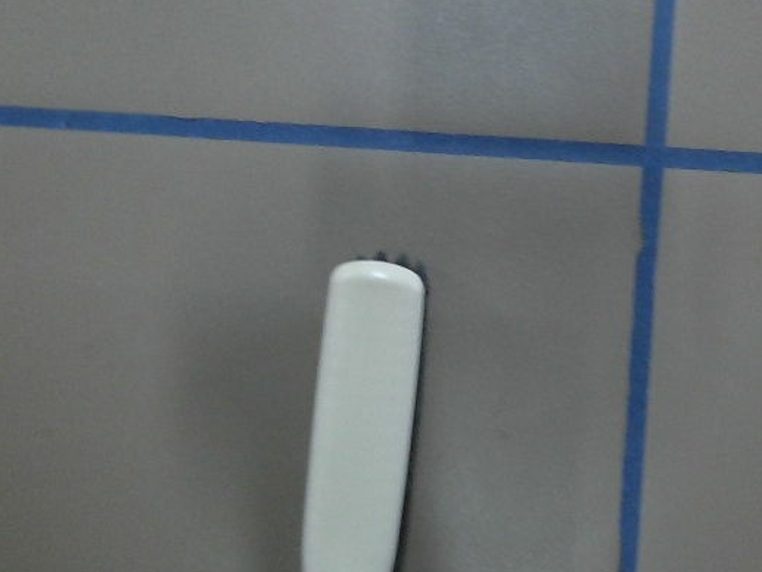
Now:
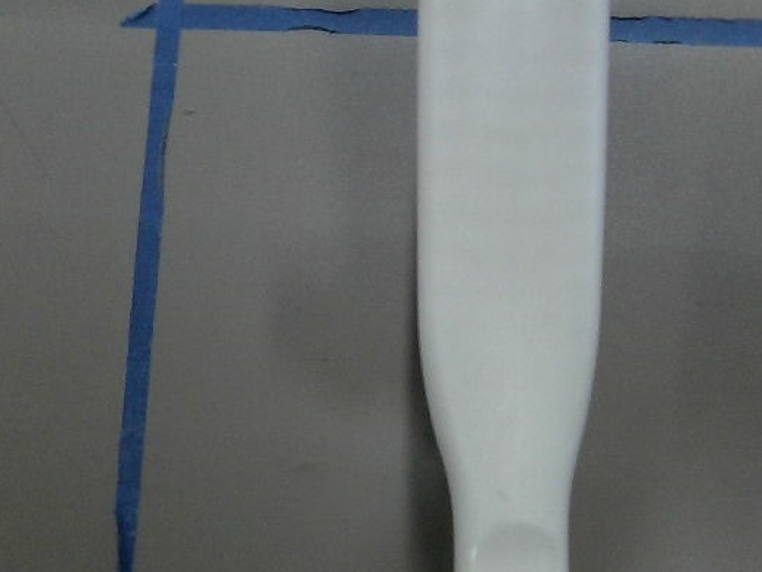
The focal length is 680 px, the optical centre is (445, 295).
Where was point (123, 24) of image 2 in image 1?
out of view
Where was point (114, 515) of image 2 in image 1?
out of view
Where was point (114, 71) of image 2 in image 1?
out of view
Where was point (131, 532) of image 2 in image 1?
out of view
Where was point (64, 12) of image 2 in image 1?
out of view
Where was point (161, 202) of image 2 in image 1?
out of view
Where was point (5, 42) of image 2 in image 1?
out of view
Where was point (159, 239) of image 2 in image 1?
out of view
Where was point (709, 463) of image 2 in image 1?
[198, 410]
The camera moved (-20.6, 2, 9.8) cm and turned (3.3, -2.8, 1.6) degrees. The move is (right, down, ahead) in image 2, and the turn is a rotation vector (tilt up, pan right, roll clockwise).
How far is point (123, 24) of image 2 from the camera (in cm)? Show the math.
Match in image 1: out of view, so can't triangulate
Estimated depth: about 27.4 cm
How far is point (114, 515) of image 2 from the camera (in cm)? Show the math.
Match in image 1: out of view, so can't triangulate
Estimated depth: about 26.9 cm
